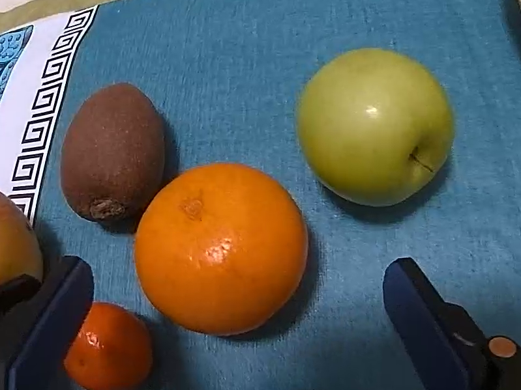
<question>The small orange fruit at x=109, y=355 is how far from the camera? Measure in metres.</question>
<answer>Close to 0.122 m.</answer>
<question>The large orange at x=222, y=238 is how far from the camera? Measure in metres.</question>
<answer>Close to 0.113 m.</answer>
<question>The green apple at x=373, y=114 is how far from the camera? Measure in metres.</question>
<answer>Close to 0.114 m.</answer>
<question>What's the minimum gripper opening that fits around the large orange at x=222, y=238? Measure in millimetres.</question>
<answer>About 55 mm across.</answer>
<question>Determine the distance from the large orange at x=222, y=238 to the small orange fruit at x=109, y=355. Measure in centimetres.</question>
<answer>Somewhere around 6.1 cm.</answer>
